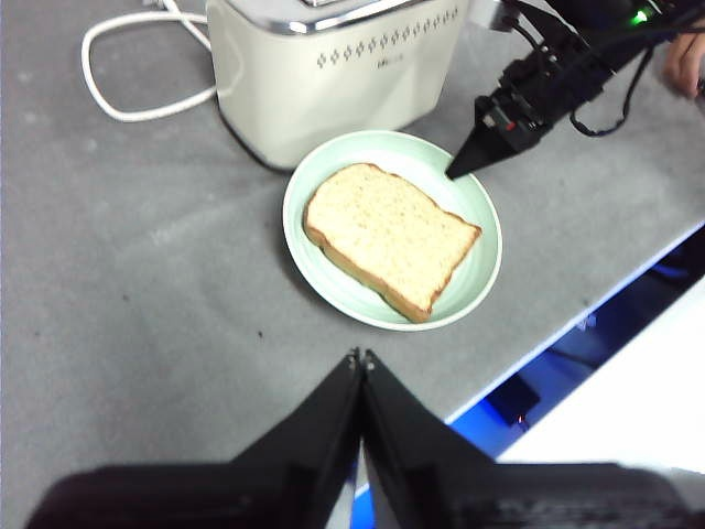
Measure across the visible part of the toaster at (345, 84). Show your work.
True size ~ 24.8 cm
Edge pixels: (216, 84), (443, 84)
Size in pixels = 443 - 216 = 227 px
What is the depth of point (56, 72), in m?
0.59
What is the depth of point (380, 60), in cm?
46.4
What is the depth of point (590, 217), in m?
0.56
